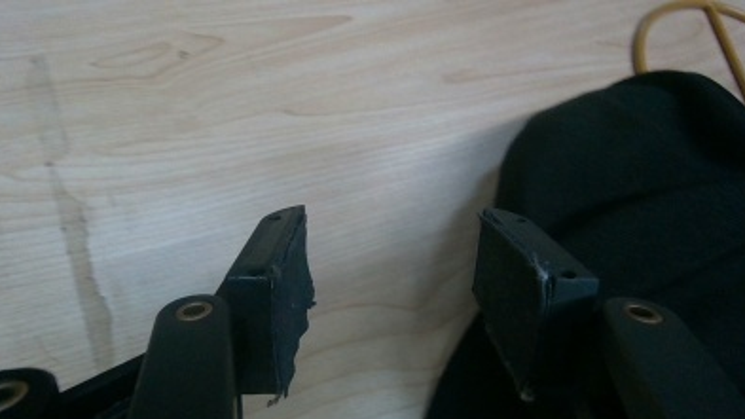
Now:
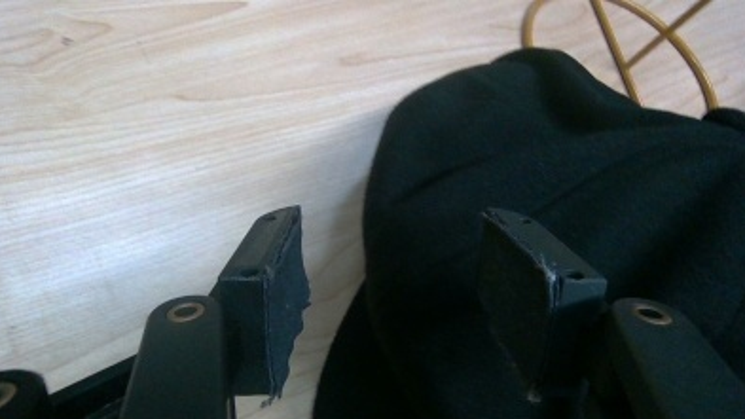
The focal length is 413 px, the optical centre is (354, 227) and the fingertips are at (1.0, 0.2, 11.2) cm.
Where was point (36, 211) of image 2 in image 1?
[154, 222]
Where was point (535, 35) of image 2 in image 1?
[648, 53]
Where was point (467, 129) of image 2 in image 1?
[605, 159]
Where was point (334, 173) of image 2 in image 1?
[439, 196]
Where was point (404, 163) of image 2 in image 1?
[532, 191]
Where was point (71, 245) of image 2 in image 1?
[185, 258]
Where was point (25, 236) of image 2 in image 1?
[144, 246]
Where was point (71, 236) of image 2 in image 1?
[184, 249]
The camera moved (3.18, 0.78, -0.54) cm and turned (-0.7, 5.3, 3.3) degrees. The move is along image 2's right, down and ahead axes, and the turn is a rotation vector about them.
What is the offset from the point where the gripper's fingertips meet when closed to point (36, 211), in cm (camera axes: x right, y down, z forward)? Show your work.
Same point in image 1: (154, 222)
Lens distortion: small
Without the rotation = (154, 222) rotated by (0.7, -5.3, -3.3) degrees = (104, 230)
Disparity in x = 104 - 36 = 68 px
Pixels from centre = 104 - 354 = -250 px
Depth = (focal length · move right - pixels from centre · move ahead) / disparity = (413 · 3.18 - (-250) · (-0.54)) / 68 = (1313.34 - 135) / 68 = 1178.34 / 68 = 17.3 cm
Right of the camera ≈ -13.5 cm
Down from the camera ≈ -0.7 cm
From the fingertips = (right, down, depth) - fingertips = (-13.5, -0.7, 17.3) - (1.0, 0.2, 11.2) = (-14.5, -0.9, 6.1) cm
Is that point where the fingertips would close? no
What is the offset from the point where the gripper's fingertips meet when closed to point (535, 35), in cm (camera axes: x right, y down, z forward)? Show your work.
Same point in image 1: (648, 53)
Lens distortion: small
Without the rotation = (648, 53) rotated by (0.7, -5.3, -3.3) degrees = (585, 42)
Disparity in x = 585 - 535 = 50 px
Pixels from centre = 585 - 354 = 231 px
Depth = (focal length · move right - pixels from centre · move ahead) / disparity = (413 · 3.18 - 231 · (-0.54)) / 50 = (1313.34 - (-124.74)) / 50 = 1438.08 / 50 = 28.8 cm
Right of the camera ≈ 12.7 cm
Down from the camera ≈ -13.6 cm
From the fingertips = (right, down, depth) - fingertips = (12.7, -13.6, 28.8) - (1.0, 0.2, 11.2) = (11.7, -13.8, 17.6) cm
Is that point where the fingertips would close? no
